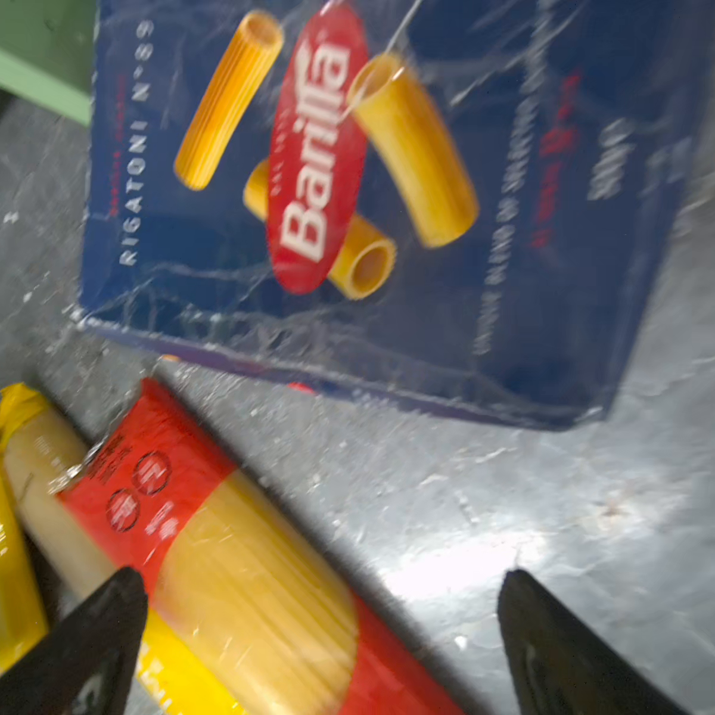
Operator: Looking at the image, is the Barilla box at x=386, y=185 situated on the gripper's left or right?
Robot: right
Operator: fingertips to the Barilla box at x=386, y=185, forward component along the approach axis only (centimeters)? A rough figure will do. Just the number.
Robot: 8
